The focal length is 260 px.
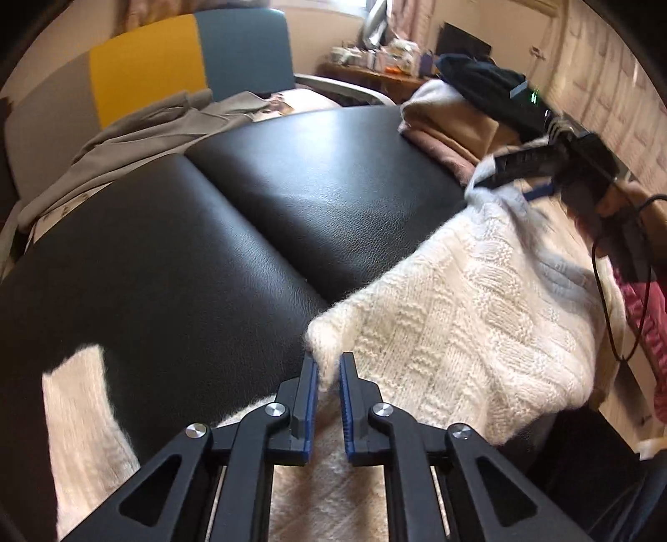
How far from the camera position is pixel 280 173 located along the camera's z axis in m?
0.277

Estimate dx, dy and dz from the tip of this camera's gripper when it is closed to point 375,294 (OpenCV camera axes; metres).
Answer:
(0.028, -0.032, 0.014)

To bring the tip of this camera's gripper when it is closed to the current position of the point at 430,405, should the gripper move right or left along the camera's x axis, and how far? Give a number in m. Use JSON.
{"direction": "right", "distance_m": 0.053}

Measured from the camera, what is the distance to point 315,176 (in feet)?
0.906

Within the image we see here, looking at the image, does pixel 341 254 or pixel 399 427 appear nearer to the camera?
pixel 399 427

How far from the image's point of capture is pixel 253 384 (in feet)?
0.489

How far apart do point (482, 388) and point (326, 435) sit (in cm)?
8.6

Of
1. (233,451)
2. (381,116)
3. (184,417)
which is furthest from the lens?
(381,116)

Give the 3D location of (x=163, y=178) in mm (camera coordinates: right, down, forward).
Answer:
(-226, -152, 272)

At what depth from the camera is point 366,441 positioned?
0.067 m

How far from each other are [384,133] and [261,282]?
14.21 inches

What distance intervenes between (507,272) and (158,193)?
0.371 metres

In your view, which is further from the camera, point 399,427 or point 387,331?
point 387,331

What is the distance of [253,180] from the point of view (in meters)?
0.270

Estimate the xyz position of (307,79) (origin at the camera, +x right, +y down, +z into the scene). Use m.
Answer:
(-0.083, -0.834, 0.758)

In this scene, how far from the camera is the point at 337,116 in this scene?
1.375ft

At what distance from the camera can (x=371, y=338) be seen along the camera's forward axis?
133mm

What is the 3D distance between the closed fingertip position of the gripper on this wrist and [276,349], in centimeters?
4.8

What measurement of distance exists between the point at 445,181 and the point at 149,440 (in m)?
0.418

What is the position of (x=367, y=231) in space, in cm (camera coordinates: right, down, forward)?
(3.7, -5.4, 22.9)

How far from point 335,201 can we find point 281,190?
0.061 metres

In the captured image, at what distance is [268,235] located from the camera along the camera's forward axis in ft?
0.747

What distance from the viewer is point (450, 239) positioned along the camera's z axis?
0.167m

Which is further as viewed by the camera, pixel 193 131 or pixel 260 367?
pixel 193 131

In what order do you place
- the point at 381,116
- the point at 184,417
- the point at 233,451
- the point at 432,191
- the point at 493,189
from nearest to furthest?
the point at 233,451 → the point at 184,417 → the point at 493,189 → the point at 432,191 → the point at 381,116

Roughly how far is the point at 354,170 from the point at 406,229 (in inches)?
4.49

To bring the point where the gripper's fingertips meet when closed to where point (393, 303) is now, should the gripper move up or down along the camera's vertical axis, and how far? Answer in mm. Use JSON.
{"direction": "up", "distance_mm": 27}
